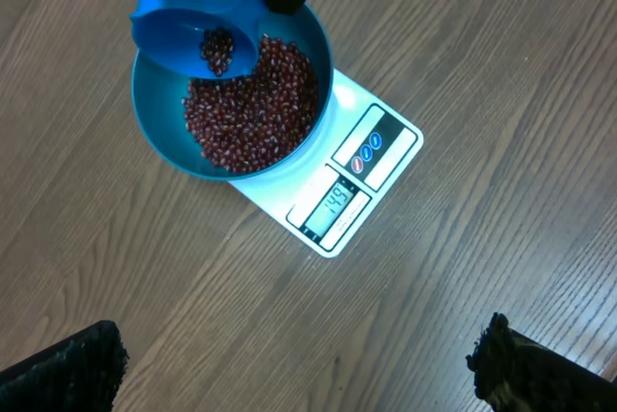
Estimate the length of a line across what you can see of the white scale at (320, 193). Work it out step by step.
Physical span ~ 15.2 cm
Edges: (281, 223), (378, 99)
Span in the image = sqrt((378 - 281)**2 + (223 - 99)**2) = 157 px
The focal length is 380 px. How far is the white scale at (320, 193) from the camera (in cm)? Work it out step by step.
Distance = focal length * physical span / span in the image = 380 * 15.2 / 157 = 36.8 cm
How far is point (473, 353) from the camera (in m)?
0.35
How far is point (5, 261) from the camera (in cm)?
43.3
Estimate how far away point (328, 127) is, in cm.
36.4
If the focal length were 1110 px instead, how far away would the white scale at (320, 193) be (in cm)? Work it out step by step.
Distance = focal length * physical span / span in the image = 1110 * 15.2 / 157 = 107.5 cm
